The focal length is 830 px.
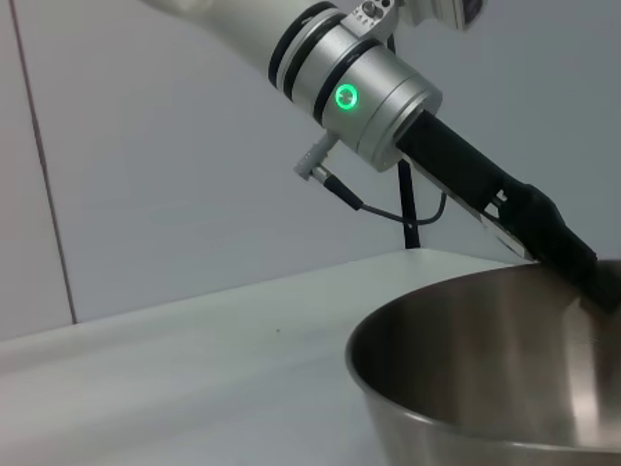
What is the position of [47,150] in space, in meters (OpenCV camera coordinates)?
(-0.278, -0.087, 0.915)

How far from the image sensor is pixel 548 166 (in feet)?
2.716

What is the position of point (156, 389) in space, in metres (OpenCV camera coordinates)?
(-0.122, 0.125, 0.673)

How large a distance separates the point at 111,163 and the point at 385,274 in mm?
336

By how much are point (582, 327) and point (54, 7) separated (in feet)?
2.204

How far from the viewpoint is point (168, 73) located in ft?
3.131

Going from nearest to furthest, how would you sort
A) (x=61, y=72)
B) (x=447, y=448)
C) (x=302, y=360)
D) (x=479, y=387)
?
(x=447, y=448)
(x=479, y=387)
(x=302, y=360)
(x=61, y=72)

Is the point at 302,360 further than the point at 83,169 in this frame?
No

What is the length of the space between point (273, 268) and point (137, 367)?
1.066 feet

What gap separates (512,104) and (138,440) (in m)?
0.516

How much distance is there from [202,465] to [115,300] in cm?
48.8

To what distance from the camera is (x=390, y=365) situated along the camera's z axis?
40.8cm

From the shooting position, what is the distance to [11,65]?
2.926 feet

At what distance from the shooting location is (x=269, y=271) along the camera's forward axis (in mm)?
1043

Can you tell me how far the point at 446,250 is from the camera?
107.1 cm

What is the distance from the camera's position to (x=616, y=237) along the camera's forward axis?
29.85 inches

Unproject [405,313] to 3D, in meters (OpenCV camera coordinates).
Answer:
(0.049, 0.042, 0.431)

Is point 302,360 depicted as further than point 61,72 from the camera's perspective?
No

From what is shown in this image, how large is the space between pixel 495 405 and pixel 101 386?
38.3 centimetres

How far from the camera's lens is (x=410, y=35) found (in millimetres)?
1016

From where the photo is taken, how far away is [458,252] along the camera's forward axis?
3.421 feet

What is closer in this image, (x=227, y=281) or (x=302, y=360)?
(x=302, y=360)

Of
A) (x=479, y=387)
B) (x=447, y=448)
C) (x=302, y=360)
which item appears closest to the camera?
(x=447, y=448)
